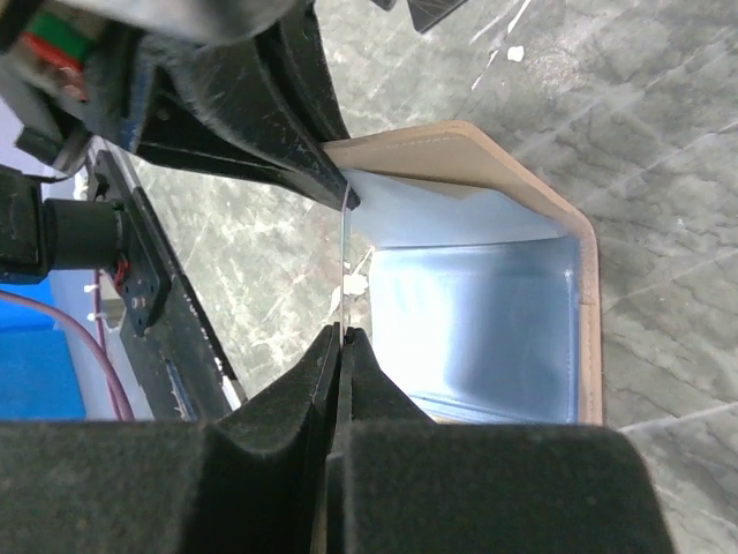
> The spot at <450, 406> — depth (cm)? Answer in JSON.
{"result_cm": 21.2}
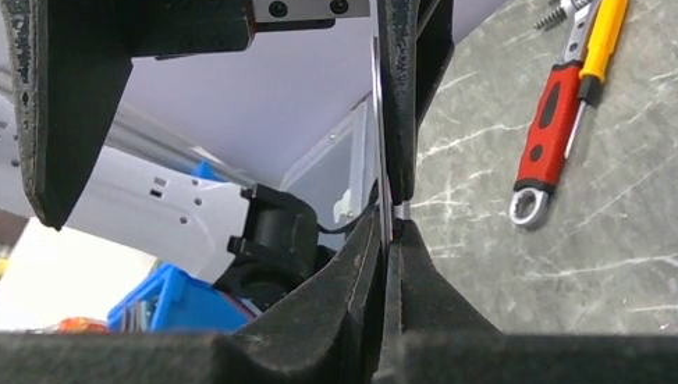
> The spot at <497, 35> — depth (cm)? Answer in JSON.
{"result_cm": 57.5}
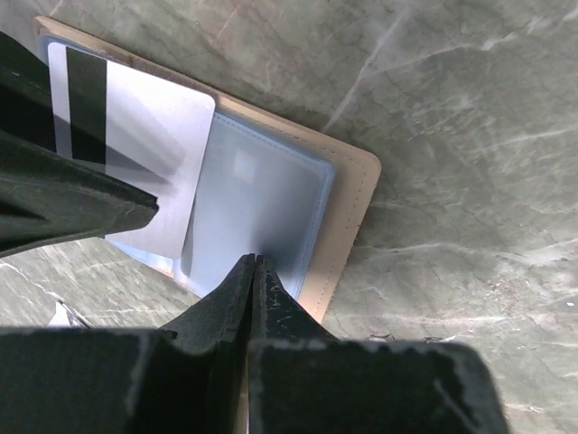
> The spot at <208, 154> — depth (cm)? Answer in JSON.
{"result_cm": 14.4}
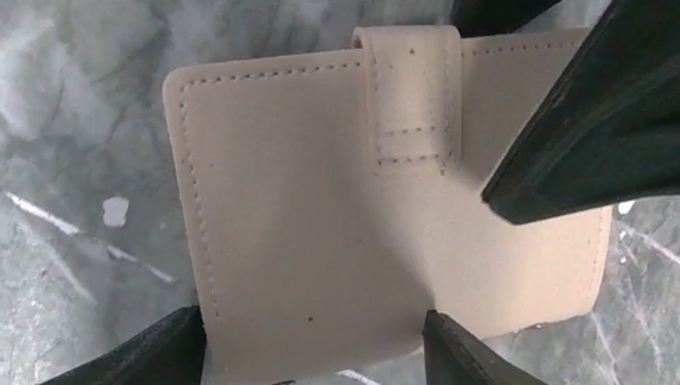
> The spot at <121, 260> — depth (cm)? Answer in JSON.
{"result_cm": 14.4}
